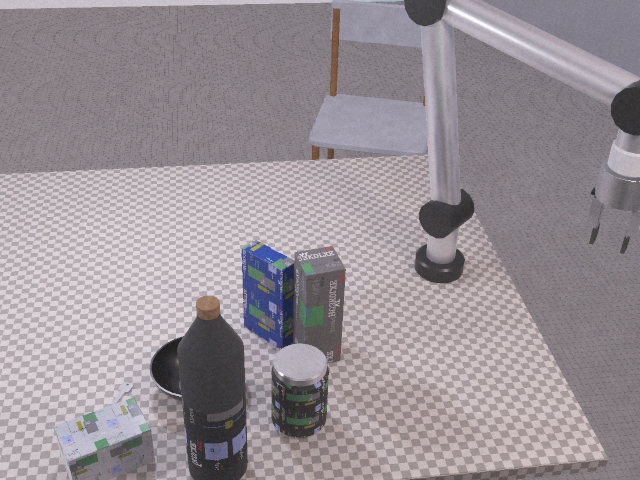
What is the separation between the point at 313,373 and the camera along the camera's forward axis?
3.921 ft

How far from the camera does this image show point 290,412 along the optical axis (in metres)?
1.220

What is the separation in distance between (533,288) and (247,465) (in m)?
2.064

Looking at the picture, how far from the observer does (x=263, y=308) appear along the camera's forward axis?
139.7 centimetres

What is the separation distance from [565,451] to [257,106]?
3.241m

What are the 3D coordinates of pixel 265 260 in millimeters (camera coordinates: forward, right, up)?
(1336, -90, -34)

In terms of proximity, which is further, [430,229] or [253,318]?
[430,229]

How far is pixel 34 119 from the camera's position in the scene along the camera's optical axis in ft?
13.289

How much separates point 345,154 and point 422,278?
2.310 metres

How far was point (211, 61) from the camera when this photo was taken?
15.437 ft

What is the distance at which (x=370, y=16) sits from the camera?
3.102 m

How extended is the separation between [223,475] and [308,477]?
126 millimetres

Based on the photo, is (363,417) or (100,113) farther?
(100,113)

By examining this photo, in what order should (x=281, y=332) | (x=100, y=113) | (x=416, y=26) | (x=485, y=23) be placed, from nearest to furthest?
(x=485, y=23)
(x=281, y=332)
(x=416, y=26)
(x=100, y=113)

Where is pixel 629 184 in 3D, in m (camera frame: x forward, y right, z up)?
(1.230, 0.468, 0.084)

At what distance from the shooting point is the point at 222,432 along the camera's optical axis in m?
1.111

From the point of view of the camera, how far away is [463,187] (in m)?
3.639

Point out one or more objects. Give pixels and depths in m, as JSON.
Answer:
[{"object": "bottle", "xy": [213, 395], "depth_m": 1.067}, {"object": "box", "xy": [268, 293], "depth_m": 1.368}]
